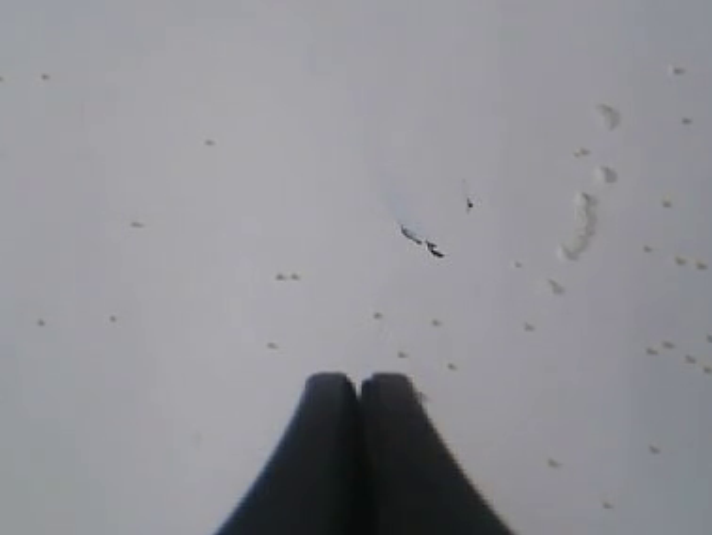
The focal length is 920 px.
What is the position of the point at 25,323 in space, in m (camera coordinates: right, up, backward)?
(-0.099, -0.016, -0.280)

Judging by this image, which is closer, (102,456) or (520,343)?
(520,343)

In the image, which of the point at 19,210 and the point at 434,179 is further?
the point at 19,210

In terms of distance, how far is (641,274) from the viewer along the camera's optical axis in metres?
0.245

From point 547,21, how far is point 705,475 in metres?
0.125

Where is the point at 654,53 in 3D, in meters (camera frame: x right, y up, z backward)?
(0.079, 0.056, -0.243)

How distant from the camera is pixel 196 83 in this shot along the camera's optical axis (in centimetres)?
26.7

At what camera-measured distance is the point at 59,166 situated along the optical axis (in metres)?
0.276

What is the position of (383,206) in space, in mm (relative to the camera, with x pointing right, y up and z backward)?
(8, 17, -258)

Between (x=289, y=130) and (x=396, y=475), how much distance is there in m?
0.183

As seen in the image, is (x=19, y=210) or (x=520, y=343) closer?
(x=520, y=343)

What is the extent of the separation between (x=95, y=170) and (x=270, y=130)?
0.181ft

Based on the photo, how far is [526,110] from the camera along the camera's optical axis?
0.819 ft

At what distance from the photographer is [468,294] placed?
0.834 feet

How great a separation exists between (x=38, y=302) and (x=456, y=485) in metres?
0.216

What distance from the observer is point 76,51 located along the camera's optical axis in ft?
0.900

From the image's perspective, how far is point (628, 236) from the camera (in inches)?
9.67

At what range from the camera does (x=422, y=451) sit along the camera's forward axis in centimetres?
9.6

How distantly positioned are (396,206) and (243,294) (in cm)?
5.1

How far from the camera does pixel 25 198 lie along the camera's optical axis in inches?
10.97

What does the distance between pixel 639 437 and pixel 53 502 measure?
0.168 m
